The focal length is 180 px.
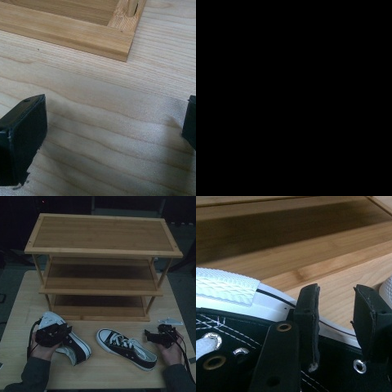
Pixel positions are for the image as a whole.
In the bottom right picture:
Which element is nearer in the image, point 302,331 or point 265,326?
point 302,331

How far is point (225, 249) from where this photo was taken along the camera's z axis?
0.26m

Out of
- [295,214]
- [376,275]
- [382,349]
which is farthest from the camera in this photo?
[295,214]

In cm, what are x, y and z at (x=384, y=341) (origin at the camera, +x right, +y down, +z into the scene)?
(4.0, 2.1, 7.3)

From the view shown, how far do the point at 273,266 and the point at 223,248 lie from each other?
7.3 cm

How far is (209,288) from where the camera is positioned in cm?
10.2

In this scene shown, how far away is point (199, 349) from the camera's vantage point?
0.09 metres

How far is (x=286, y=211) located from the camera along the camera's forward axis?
33.7cm

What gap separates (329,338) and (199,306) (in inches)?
2.83

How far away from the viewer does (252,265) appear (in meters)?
0.24

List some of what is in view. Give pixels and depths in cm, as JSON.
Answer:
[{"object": "held shoe", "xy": [200, 319], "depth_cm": 9.6}]

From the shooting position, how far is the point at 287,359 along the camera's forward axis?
0.187 ft

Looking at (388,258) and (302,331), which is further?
(388,258)

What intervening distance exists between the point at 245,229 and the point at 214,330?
0.23 m

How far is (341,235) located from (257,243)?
0.14m

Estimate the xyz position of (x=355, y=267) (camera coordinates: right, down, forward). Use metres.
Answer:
(0.096, -0.041, 0.265)

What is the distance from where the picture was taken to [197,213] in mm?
300

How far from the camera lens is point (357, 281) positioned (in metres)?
0.25
